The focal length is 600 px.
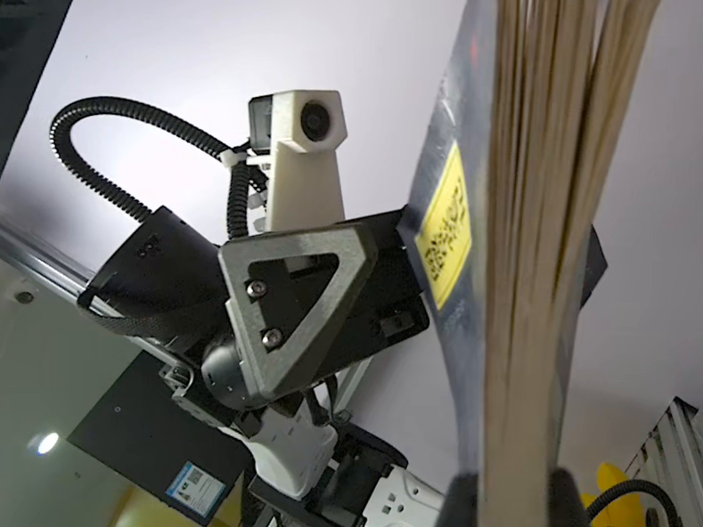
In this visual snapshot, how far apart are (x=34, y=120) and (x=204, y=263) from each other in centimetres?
65.5

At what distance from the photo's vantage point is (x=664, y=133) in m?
0.62

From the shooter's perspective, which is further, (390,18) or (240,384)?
(390,18)

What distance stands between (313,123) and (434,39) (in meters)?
0.42

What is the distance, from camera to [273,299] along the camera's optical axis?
28.1 centimetres

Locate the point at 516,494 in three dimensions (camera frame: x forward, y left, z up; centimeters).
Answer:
(8.1, -2.2, -2.8)

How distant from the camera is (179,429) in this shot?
3.371ft

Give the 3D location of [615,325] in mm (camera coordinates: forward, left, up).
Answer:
(714, -329, -75)

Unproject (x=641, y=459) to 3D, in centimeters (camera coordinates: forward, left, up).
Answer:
(74.8, -37.2, -23.8)

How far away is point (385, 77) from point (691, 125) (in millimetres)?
374

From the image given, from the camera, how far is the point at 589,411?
0.76m

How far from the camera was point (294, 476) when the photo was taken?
57.9 centimetres

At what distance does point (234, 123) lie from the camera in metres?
0.82

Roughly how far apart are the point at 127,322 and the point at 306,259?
130 millimetres

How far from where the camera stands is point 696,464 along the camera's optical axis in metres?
0.62

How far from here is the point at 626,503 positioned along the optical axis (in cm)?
64.9

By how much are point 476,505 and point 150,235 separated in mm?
309

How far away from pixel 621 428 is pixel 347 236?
651mm

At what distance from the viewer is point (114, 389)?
40.68 inches
